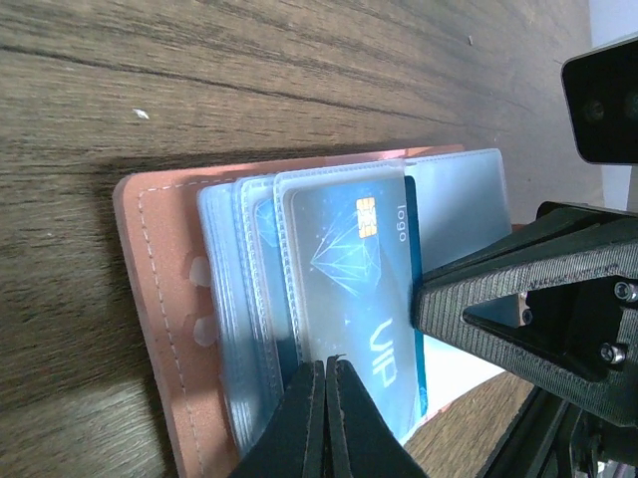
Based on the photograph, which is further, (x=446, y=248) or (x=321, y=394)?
(x=446, y=248)

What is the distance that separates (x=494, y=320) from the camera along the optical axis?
5.69 inches

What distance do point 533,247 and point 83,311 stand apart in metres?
0.128

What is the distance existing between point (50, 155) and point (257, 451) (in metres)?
0.062

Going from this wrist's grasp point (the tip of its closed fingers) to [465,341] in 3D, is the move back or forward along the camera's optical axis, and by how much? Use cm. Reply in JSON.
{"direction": "forward", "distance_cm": 3.2}

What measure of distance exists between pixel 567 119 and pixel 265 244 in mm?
423

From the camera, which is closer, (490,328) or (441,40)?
(490,328)

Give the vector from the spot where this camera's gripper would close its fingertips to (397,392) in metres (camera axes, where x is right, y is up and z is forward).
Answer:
(0.023, -0.013, 0.028)

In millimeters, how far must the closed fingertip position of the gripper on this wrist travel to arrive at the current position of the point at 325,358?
7

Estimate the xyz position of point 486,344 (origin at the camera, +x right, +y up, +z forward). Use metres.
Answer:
(0.053, -0.033, 0.126)

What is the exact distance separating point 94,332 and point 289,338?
0.040 m

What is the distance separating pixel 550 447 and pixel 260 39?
0.334m

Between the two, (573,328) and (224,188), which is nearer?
(224,188)

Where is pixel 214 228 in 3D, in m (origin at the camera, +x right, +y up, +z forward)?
(-0.022, 0.003, 0.080)

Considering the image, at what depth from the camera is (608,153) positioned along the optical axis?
14.7 cm

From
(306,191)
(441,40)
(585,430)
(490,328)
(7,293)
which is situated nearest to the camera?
(7,293)

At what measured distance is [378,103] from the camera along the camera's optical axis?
14.5 centimetres

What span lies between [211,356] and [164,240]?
2.7 cm

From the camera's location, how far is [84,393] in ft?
0.233

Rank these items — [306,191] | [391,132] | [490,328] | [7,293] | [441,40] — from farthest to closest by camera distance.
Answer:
[441,40]
[391,132]
[490,328]
[306,191]
[7,293]

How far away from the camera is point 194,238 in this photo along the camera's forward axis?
0.081 m

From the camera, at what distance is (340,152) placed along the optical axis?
5.04 inches

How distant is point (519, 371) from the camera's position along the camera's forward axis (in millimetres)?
126

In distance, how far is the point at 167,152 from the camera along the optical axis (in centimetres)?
8.5

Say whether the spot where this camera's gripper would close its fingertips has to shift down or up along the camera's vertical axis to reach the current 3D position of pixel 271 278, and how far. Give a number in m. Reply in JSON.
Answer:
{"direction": "up", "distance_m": 0.027}

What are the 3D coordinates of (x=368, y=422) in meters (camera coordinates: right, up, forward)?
(0.007, -0.029, 0.063)

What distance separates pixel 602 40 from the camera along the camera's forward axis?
1.800 feet
